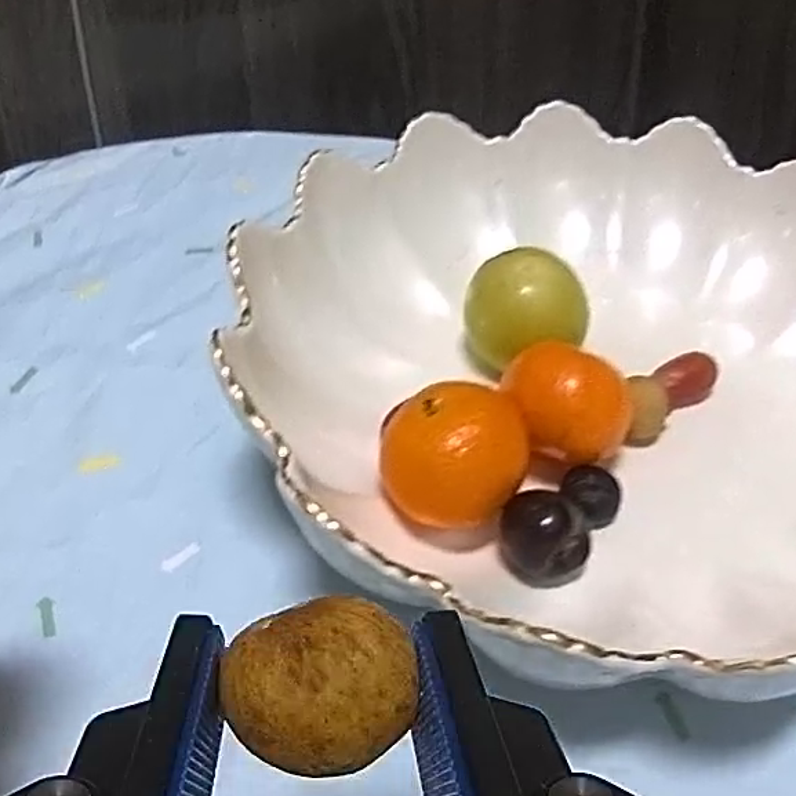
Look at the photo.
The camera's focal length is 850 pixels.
After rotating the image 180 degrees, does the blueberry near x=542, y=533 appear to the left of the small round brown fruit near x=319, y=682?
Yes

Would sliding the small round brown fruit near x=319, y=682 a little rightward in the image bring it nearer to the blueberry near x=542, y=533?
Yes

Does the blueberry near x=542, y=533 miss out on being the less distant of it and the small round brown fruit near x=319, y=682 from the lens?
Yes

Would the green fruit near x=526, y=295 need a longer hook than the small round brown fruit near x=319, y=682 to pull it in to the camera?
Yes

Reading the photo as a north-up map, which of the green fruit near x=526, y=295 or the small round brown fruit near x=319, y=682 would you reach first when walking in from its northern edge?
The green fruit

